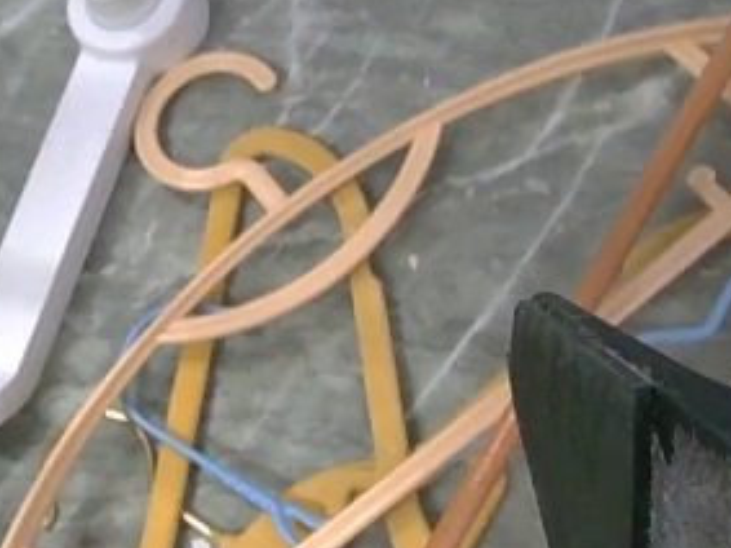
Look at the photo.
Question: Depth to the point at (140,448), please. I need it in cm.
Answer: Approximately 38.9 centimeters.

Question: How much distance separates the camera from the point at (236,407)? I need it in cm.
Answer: Approximately 38.7 centimeters.

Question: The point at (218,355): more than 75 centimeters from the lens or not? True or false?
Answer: False.

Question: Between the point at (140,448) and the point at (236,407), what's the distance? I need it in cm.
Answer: Approximately 4.1 centimeters.

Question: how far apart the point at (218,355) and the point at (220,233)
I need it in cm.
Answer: Approximately 4.8 centimeters.

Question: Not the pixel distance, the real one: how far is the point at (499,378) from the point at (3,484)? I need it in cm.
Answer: Approximately 19.6 centimeters.

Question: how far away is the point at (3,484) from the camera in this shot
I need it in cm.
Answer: Approximately 39.4 centimeters.

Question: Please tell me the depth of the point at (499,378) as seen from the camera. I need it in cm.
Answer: Approximately 36.9 centimeters.

